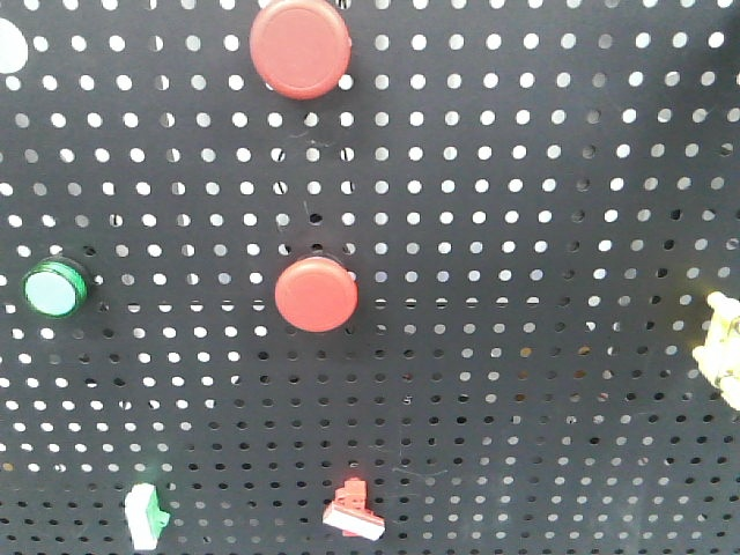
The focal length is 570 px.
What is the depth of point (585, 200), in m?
0.27
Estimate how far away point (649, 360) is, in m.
0.32
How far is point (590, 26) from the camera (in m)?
0.24
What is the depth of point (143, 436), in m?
0.33
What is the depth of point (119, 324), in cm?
29.9
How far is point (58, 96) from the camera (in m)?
0.25
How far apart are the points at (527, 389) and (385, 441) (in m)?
0.09
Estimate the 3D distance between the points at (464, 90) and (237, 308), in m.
0.15
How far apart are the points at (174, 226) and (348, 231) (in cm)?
8.4
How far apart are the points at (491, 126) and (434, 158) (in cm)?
2.9
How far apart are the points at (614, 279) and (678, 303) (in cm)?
4.0
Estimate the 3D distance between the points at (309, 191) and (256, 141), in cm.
3.3
